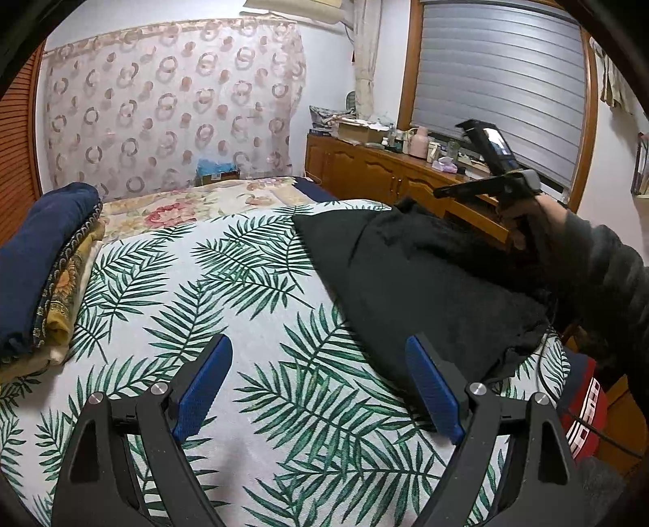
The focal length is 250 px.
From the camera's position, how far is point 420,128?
1481 mm

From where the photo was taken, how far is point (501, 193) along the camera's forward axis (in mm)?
208

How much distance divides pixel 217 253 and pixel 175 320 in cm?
11.6

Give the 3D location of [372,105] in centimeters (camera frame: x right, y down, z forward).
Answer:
(47.4, -147.3, 181.8)

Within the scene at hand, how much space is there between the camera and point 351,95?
6.434 ft

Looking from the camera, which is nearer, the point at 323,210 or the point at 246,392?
the point at 246,392

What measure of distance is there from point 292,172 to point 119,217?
166.3 cm

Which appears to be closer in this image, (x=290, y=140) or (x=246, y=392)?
(x=246, y=392)

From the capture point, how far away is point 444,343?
19.8 centimetres

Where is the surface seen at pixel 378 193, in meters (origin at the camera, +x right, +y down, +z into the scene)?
(0.408, -0.539, 1.619)

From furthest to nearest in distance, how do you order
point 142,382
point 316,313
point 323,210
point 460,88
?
point 460,88 → point 323,210 → point 316,313 → point 142,382

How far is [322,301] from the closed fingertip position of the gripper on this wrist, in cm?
11.5

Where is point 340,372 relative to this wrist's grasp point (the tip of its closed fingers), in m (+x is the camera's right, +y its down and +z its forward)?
(0.017, 0.041, 0.051)

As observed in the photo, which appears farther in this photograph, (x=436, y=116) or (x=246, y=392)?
(x=436, y=116)

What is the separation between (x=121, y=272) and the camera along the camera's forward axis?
0.765ft

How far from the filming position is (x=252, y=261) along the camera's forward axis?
28.8 cm

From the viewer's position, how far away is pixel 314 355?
193 mm

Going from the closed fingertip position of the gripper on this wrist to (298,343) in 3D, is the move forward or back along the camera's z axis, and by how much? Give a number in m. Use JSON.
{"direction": "forward", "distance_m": 0.070}

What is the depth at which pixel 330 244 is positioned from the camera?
1.025 ft

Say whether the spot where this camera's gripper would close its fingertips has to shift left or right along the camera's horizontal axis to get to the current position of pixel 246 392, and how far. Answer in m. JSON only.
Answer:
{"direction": "left", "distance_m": 0.050}

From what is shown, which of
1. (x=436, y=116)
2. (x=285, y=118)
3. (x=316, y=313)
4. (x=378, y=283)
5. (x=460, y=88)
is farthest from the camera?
(x=285, y=118)

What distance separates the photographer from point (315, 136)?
201.5 cm

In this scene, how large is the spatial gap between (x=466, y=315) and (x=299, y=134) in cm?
226.3

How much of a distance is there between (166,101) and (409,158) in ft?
5.991

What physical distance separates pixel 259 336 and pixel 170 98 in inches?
79.01

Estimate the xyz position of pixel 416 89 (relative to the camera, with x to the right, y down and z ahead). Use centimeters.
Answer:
(79.0, -147.7, 151.0)

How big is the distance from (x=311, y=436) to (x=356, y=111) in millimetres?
2365
